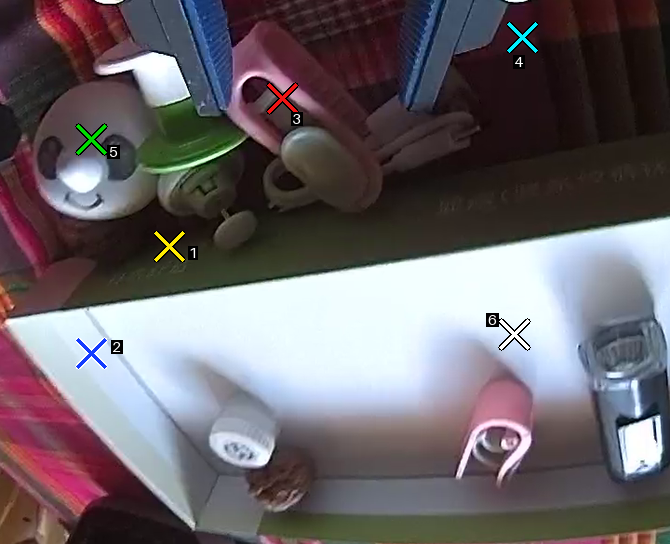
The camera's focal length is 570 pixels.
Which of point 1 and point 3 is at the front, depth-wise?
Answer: Point 3, I think.
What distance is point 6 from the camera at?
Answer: Point 6 sits about 17.6 cm away.
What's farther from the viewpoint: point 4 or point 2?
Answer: Point 2 is more distant.
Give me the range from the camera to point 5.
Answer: About 14.4 cm from the camera.
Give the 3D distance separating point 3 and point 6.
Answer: Best guess: 10.4 cm.
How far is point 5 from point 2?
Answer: roughly 11.1 cm
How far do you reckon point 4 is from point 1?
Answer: Looks like 11.8 cm.
